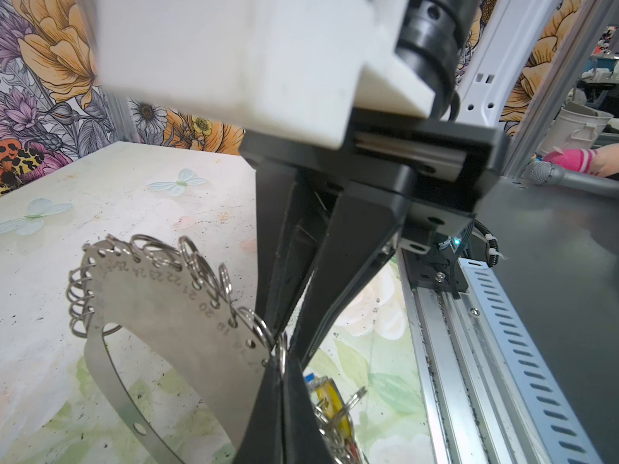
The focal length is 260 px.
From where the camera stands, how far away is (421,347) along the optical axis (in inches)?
11.72

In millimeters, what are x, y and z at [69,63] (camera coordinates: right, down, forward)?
(-564, -370, 544)

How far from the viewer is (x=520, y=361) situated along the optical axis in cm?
29.7

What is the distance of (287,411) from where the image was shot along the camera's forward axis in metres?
0.069

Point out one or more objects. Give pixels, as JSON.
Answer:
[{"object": "keyring", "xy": [170, 333]}]

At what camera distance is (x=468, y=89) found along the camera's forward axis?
32.1 cm

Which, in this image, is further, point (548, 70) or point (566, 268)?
point (548, 70)

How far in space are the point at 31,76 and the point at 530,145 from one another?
3.518 feet

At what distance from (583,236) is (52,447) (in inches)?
28.81

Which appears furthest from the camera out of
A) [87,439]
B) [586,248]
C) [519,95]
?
[519,95]

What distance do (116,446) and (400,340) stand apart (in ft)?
0.895

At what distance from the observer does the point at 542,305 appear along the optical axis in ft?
1.179

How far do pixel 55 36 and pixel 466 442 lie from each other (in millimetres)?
930

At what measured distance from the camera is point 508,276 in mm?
395

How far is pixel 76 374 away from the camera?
229mm

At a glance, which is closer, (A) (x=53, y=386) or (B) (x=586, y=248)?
(A) (x=53, y=386)

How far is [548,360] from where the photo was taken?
0.302 m

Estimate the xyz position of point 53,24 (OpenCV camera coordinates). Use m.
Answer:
(-0.556, -0.422, 0.495)
